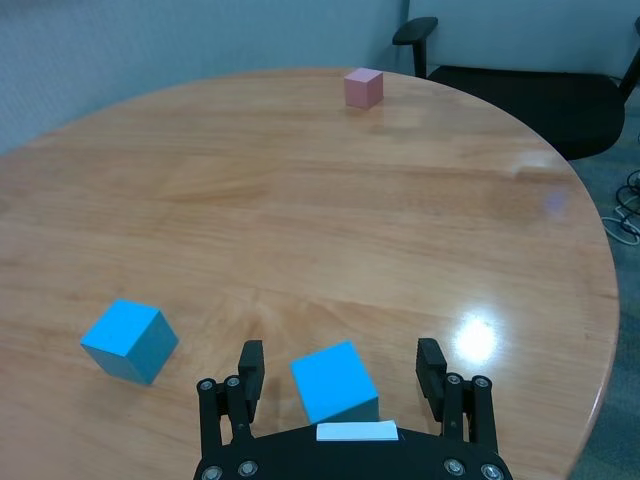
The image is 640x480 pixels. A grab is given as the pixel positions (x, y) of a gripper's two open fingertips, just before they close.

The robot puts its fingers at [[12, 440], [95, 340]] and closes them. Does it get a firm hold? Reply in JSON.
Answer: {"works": false, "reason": "slips"}

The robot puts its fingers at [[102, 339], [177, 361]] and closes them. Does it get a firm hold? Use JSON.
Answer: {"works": true}

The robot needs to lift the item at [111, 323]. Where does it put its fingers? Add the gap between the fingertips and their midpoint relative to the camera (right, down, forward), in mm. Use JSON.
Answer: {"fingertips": [[80, 414], [171, 295]], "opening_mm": 78, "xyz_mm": [-104, 59, 220]}

